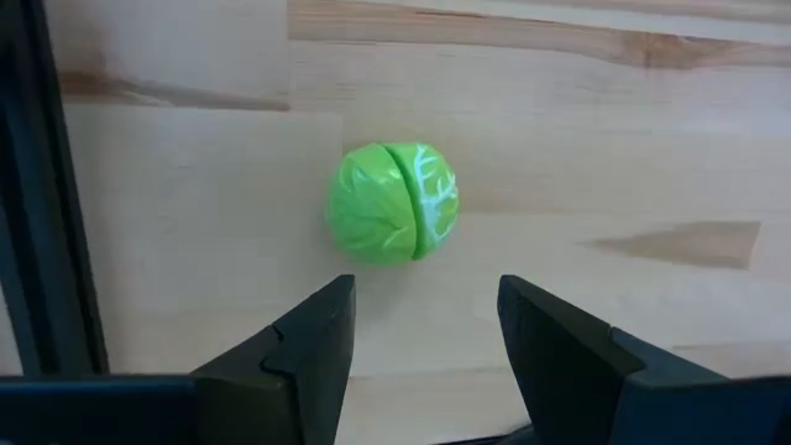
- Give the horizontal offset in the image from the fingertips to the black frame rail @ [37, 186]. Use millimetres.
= left: 143
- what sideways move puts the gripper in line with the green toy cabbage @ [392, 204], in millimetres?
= left: 13
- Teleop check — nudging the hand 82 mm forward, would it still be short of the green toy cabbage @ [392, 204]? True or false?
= False.
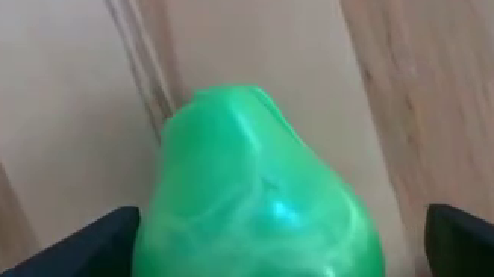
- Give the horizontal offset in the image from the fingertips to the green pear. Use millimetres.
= left: 7
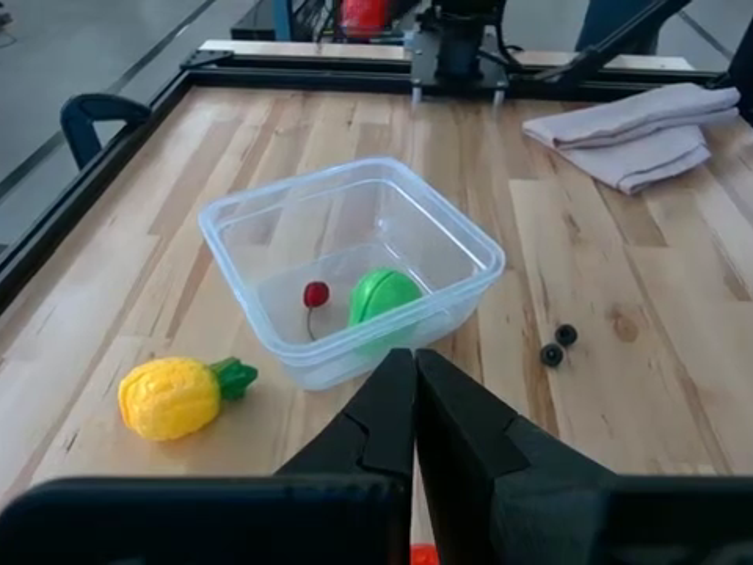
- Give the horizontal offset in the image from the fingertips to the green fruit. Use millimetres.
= left: 5
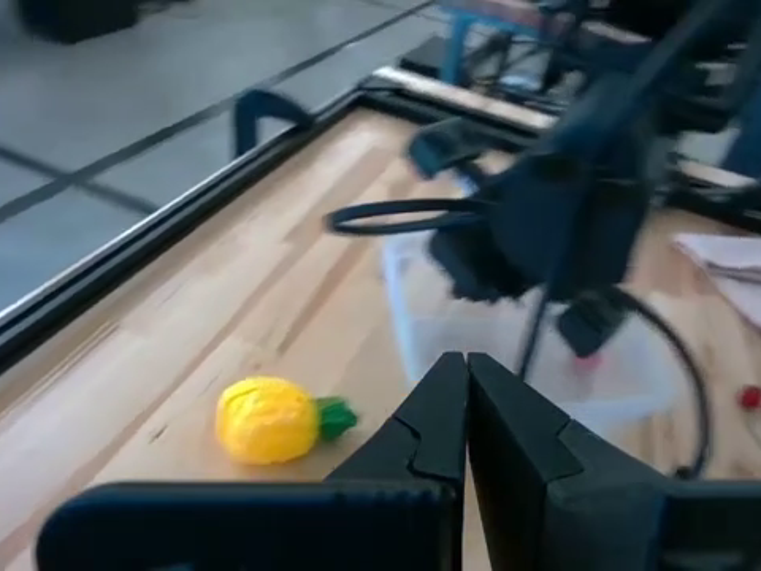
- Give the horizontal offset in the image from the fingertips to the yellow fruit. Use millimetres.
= left: 97
